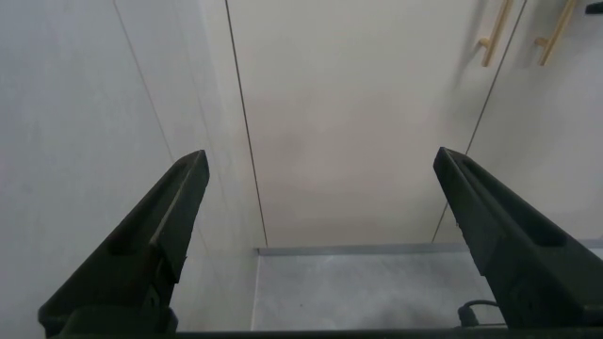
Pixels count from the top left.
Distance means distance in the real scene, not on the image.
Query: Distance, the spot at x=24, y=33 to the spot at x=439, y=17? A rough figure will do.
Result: 18 in.
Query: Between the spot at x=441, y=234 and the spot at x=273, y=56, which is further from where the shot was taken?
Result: The spot at x=441, y=234.
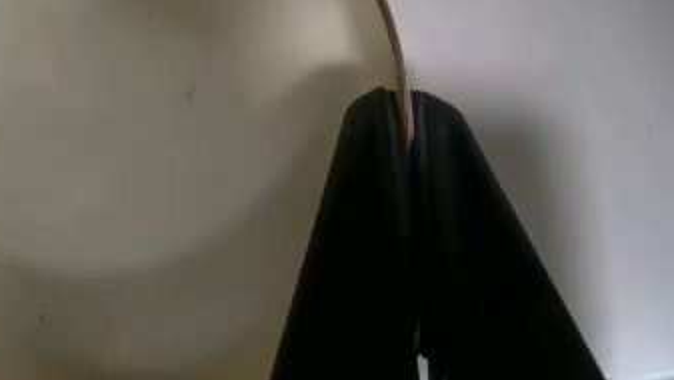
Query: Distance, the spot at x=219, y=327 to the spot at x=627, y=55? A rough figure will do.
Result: 5 in.
